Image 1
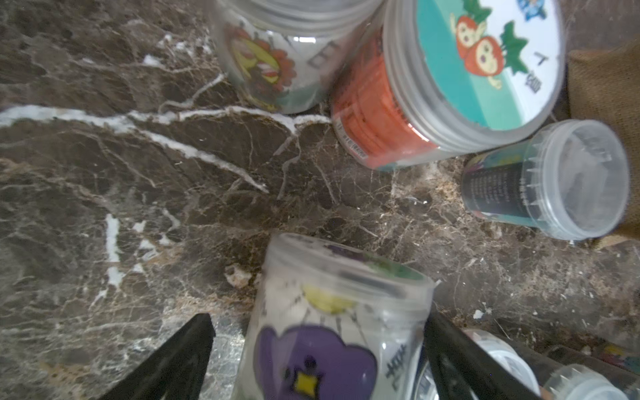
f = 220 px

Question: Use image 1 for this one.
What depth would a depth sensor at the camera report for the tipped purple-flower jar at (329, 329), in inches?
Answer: Approx. 2.9 in.

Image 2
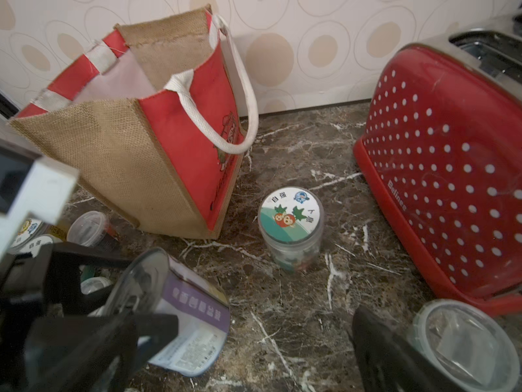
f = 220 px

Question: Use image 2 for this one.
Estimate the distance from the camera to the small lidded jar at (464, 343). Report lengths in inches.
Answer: Approx. 7.7 in.

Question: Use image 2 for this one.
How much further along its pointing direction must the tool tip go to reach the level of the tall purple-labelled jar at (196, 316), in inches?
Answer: Approx. 2.1 in.

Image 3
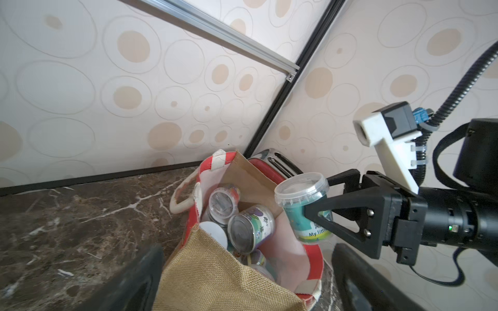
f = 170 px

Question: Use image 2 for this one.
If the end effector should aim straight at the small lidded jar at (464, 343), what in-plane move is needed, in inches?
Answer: 7.7 in to the right, 4.3 in down.

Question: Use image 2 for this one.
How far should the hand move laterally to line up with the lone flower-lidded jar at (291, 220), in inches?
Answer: 2.2 in to the right.

